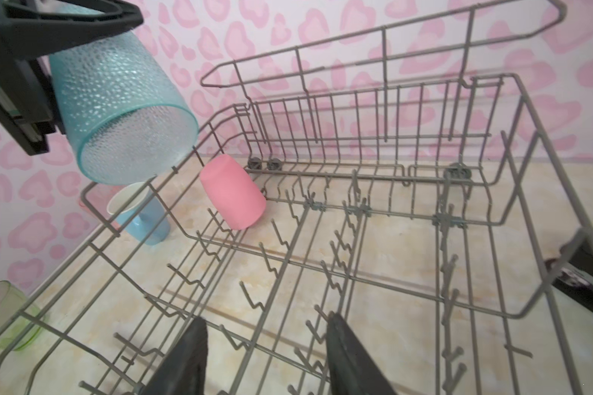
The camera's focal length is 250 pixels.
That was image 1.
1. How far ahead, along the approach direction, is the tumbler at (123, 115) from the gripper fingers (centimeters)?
8.8
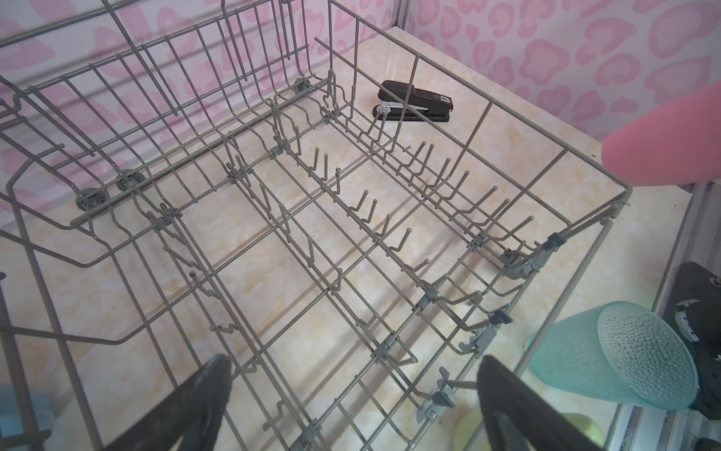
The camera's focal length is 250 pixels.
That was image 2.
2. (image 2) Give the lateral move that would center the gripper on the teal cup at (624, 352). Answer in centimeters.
23.2 right
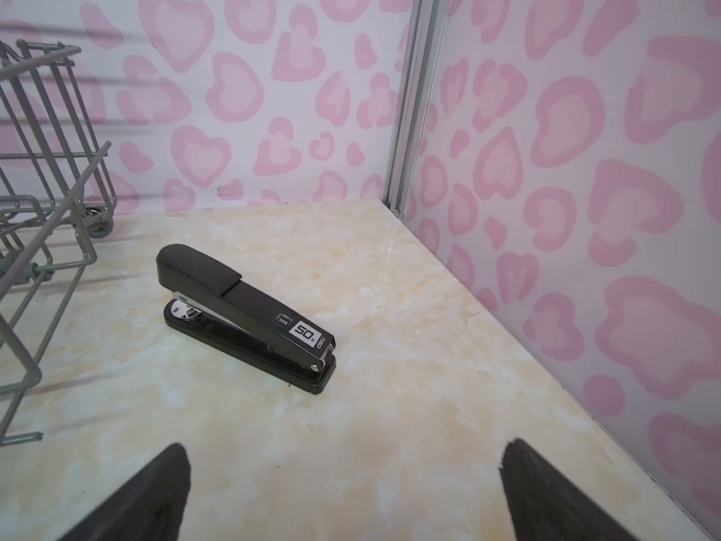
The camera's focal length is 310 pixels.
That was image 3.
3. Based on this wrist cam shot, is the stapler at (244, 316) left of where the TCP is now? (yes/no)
yes
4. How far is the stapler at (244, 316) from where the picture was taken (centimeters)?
21.8
